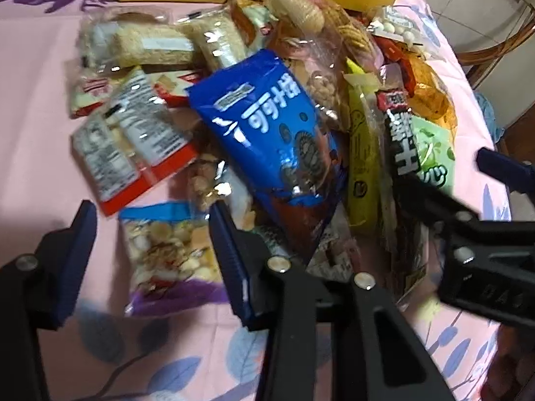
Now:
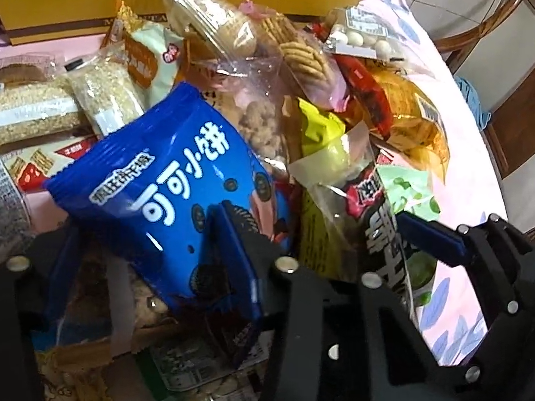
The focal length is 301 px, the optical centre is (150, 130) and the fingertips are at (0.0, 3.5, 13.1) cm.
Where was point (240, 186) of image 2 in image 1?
[308, 119]
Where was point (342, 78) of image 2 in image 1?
[380, 52]
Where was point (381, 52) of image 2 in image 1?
[407, 39]
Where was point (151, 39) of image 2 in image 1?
[255, 15]
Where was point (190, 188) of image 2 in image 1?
[278, 112]
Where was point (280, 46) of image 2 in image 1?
[338, 27]
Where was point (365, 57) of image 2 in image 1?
[395, 40]
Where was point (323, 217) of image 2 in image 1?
[368, 130]
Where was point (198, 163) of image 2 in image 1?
[282, 97]
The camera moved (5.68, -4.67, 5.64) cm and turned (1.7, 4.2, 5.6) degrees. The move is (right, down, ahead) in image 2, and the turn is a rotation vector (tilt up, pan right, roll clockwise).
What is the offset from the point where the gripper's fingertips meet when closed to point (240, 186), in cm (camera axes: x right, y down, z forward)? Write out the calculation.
Match in image 1: (308, 119)
Lens distortion: too large to triangulate
Estimated depth ≈ 13.3 cm
Right of the camera ≈ 4.2 cm
Down from the camera ≈ 2.6 cm
Offset = (right, down, depth) − fingertips = (4.2, 2.6, 13.3) − (0.0, 3.5, 13.1) = (4.2, -0.9, 0.2) cm
Between the fingers? maybe
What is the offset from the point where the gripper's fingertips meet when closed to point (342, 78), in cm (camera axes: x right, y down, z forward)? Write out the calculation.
Match in image 1: (380, 52)
Lens distortion: too large to triangulate
Estimated depth ≈ 15.8 cm
Right of the camera ≈ 12.0 cm
Down from the camera ≈ -3.2 cm
Offset = (right, down, depth) − fingertips = (12.0, -3.2, 15.8) − (0.0, 3.5, 13.1) = (12.0, -6.7, 2.7) cm
Between the fingers? no
